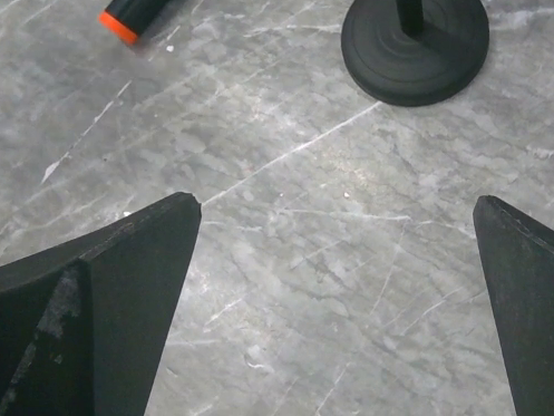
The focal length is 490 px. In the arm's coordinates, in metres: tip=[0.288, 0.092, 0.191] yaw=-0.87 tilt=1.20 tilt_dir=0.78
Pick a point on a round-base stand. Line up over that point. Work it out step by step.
Round-base stand: at (416, 69)
Where the gripper would land: (399, 260)
Offset right in the picture ≈ 0.017 m
Offset up in the picture ≈ 0.131 m
Picture right, in the arm's axes = (cos(yaw), sin(yaw)) = (cos(-0.87), sin(-0.87)) = (0.645, -0.764)
Picture up, in the arm's axes = (-sin(yaw), cos(yaw)) = (0.764, 0.645)
Move = offset right × picture right + offset up × picture up = 0.017 × (0.645, -0.764) + 0.131 × (0.764, 0.645) = (0.111, 0.072) m
New position = tip + move = (0.288, 0.092) + (0.111, 0.072) = (0.399, 0.164) m
Length of the move = √(0.111² + 0.072²) = 0.132 m
Lined up already (within 0.02 m)? 0.132 ≥ 0.02, so no
